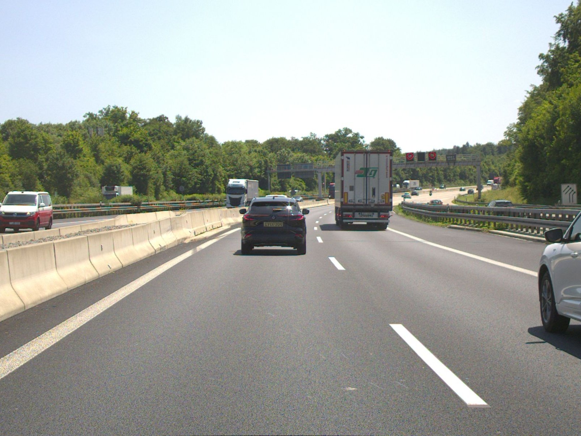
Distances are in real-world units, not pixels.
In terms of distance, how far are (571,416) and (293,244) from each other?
24.0 metres

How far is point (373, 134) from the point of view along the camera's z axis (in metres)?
61.4

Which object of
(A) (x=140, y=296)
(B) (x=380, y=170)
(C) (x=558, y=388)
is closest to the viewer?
(C) (x=558, y=388)

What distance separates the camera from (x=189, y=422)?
8.56 metres

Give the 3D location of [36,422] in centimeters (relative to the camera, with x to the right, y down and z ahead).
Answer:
(-172, 138, 844)

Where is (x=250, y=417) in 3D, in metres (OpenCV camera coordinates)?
(-0.28, 1.39, 8.70)

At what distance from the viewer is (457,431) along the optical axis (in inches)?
327

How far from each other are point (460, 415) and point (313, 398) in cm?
120

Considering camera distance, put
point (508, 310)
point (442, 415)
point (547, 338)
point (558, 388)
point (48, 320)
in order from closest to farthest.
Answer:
point (442, 415), point (558, 388), point (547, 338), point (48, 320), point (508, 310)

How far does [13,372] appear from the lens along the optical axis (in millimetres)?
10919

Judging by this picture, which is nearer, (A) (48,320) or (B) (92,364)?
(B) (92,364)

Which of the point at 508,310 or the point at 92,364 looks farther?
the point at 508,310

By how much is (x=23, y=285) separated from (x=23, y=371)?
19.3 feet

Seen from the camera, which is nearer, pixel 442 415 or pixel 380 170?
pixel 442 415

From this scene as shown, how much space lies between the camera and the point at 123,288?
20.9m

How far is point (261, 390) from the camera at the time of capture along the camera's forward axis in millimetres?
10072

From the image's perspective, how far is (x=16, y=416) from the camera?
8744mm

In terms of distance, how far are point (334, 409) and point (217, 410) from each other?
847mm

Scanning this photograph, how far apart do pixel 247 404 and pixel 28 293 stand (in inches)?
326

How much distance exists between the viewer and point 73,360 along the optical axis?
467 inches

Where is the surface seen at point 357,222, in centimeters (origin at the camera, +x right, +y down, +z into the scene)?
(341, 23, 6383)

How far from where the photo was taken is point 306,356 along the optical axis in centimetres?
1214

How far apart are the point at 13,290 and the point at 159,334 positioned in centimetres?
286
